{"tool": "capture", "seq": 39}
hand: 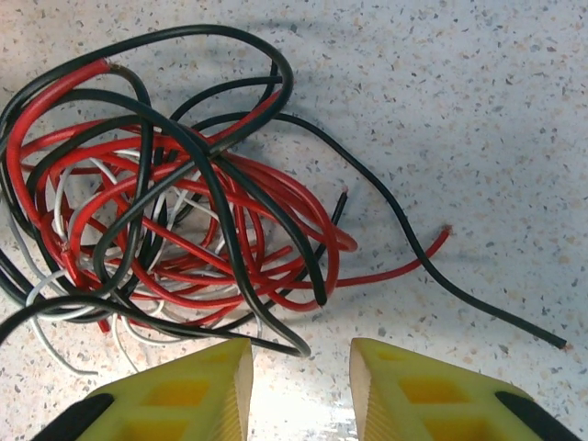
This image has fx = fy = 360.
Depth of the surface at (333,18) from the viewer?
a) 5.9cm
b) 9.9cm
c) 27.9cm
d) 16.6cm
d)
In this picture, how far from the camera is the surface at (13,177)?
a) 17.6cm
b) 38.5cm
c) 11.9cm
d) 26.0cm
c)
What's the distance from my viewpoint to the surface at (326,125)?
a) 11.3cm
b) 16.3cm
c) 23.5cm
b)
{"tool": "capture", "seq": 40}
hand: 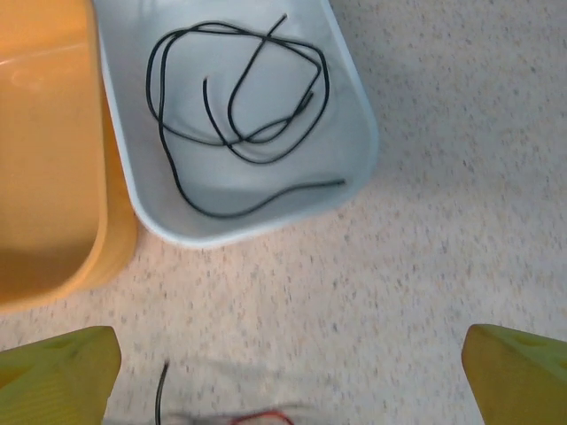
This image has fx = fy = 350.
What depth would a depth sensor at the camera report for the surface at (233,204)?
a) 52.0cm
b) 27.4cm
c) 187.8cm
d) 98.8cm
b)
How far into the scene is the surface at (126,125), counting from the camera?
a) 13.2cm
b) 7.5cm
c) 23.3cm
c)
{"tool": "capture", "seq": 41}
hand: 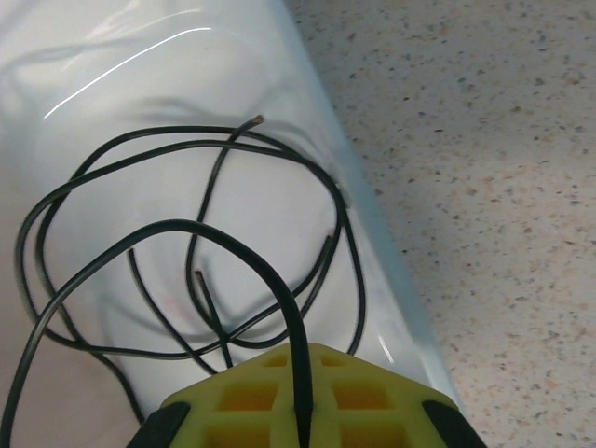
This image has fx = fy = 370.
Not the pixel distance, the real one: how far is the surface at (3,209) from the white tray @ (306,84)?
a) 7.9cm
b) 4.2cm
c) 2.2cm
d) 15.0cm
d)
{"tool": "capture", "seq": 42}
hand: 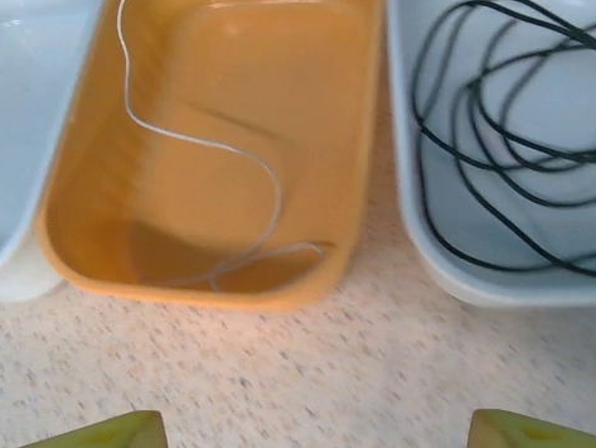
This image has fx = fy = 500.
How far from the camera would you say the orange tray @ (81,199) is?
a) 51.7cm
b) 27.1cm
b)
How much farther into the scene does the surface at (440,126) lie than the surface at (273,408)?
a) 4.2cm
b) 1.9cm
a)
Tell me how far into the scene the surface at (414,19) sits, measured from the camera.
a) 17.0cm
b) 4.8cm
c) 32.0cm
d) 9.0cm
c)
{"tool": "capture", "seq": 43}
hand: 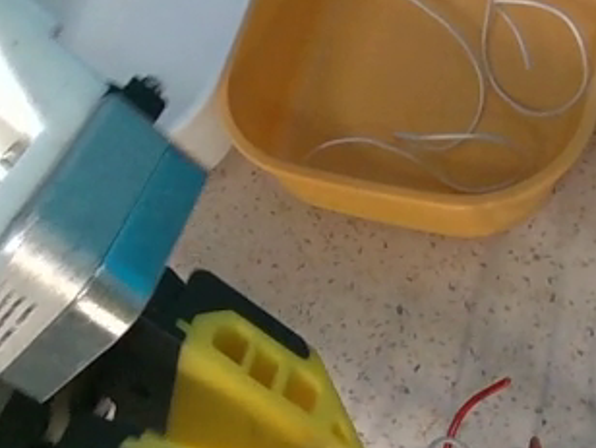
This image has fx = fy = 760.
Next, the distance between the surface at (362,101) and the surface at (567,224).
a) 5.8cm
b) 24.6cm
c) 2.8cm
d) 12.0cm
d)
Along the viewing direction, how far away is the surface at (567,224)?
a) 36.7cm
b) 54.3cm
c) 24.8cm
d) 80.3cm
a)
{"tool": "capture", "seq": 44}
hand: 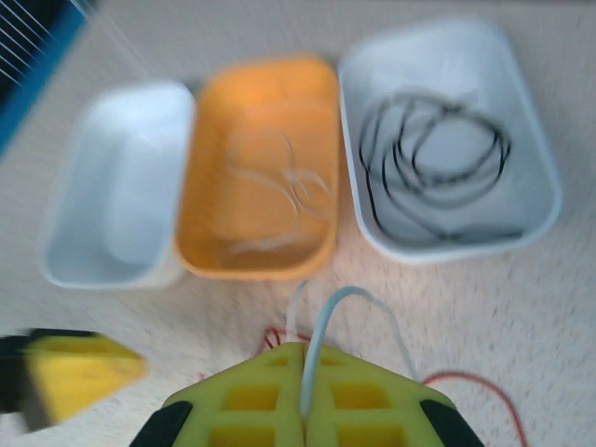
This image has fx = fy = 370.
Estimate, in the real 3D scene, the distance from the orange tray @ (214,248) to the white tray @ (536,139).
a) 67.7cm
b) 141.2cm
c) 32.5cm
c)
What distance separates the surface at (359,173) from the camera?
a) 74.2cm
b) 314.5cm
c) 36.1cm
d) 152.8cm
c)
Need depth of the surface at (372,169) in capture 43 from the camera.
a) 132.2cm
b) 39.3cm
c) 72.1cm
b)
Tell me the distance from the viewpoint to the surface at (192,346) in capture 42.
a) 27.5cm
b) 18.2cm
a)
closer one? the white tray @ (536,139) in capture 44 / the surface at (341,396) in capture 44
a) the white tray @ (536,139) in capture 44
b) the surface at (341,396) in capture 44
b)
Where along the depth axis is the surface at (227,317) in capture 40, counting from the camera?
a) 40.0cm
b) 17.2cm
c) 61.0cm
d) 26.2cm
d)
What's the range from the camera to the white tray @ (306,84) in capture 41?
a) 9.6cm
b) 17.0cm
b)
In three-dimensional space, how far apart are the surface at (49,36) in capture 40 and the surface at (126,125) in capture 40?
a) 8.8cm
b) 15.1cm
b)
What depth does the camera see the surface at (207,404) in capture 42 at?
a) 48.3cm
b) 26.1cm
b)
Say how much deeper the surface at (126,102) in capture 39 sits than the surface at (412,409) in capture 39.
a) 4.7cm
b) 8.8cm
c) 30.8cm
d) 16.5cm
a)
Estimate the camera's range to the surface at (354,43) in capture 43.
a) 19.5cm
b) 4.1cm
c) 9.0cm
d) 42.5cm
d)
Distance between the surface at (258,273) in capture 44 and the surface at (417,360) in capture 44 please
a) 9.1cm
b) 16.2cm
b)
